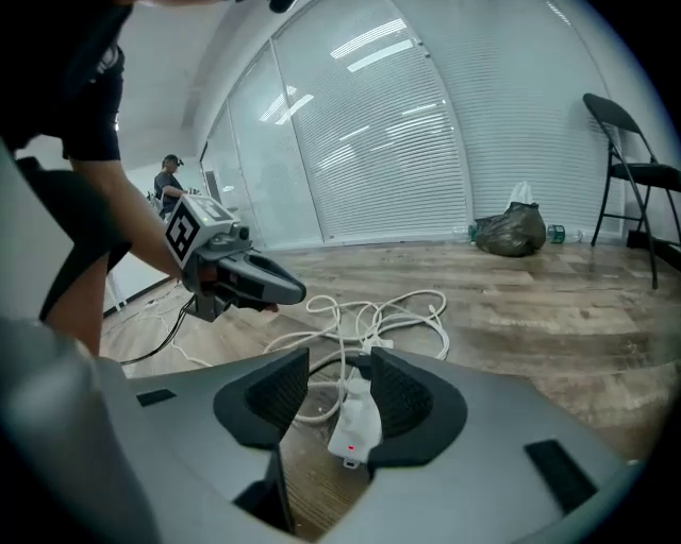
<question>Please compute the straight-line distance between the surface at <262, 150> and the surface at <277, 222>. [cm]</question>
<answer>Roughly 83.1 cm.</answer>
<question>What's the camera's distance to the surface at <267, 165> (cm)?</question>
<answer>Around 144.9 cm.</answer>
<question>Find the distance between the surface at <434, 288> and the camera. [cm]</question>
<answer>43.8 cm, roughly.</answer>
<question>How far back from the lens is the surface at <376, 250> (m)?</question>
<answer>0.974 m from the camera.</answer>
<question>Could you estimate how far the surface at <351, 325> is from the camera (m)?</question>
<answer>Depth: 0.388 m.</answer>
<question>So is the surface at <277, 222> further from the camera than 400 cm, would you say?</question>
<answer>no</answer>
